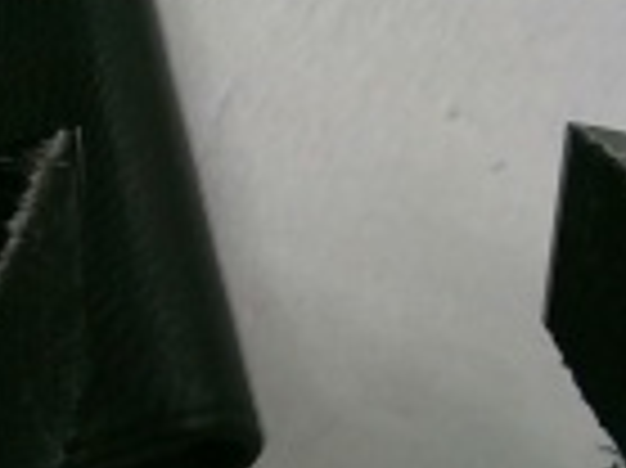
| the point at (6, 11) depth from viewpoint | 16.1 centimetres |
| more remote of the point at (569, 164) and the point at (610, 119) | The point at (610, 119) |
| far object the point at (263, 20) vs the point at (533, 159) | The point at (263, 20) |
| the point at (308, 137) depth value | 15.9 centimetres |
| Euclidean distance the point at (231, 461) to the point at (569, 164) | 5.6 centimetres |
